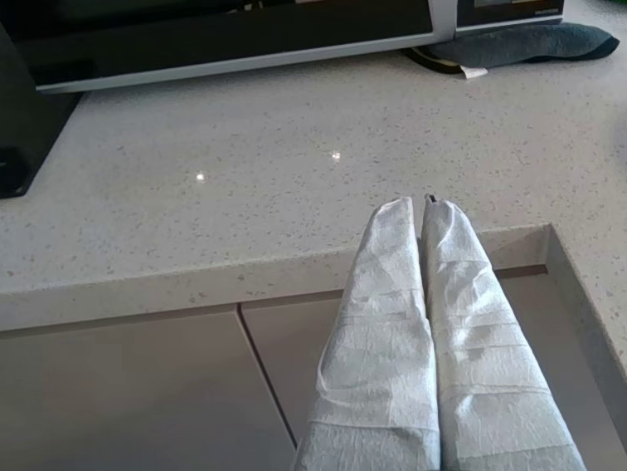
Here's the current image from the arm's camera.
Question: How far is the point at <230, 179> from where the picture was taken? No need to be exact.
Answer: approximately 42 cm

Question: What's the as-the-crow-flies distance from the point at <259, 90> to the point at <230, 179>? No need to be exact.
Answer: approximately 13 cm

Question: What's the distance from my viewpoint to the point at <259, 90>? No need to be exact.
Answer: approximately 51 cm

Question: If I'm looking through this camera, how far away is the point at <31, 109>? No need to be exact.
Answer: approximately 54 cm

